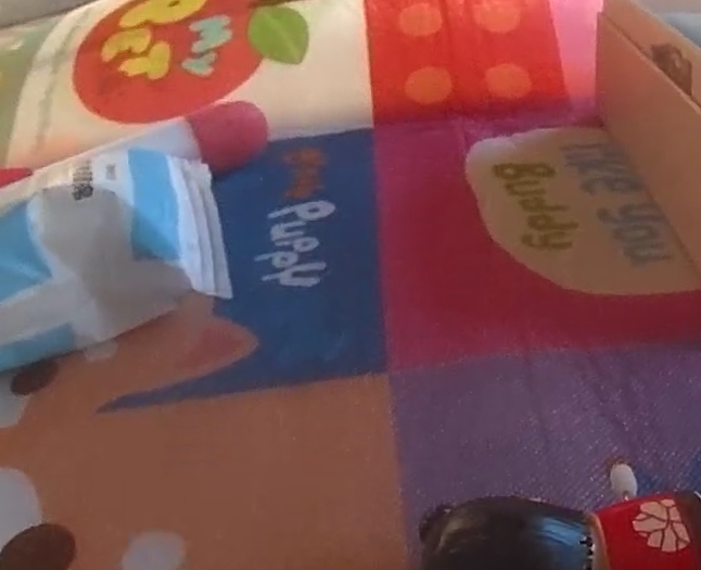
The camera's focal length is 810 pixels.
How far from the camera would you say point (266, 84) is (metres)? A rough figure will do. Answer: 0.41 meters.
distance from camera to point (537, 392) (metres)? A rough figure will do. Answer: 0.20 meters.
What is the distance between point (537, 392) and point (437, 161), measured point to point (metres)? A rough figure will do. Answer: 0.16 meters.
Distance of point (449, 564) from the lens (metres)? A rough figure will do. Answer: 0.13 meters.
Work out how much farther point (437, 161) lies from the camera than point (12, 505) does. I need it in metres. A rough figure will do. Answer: 0.14 meters.
